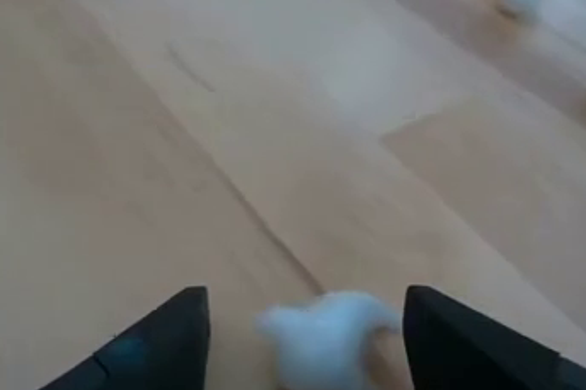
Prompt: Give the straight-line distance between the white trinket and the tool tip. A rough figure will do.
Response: 9 mm

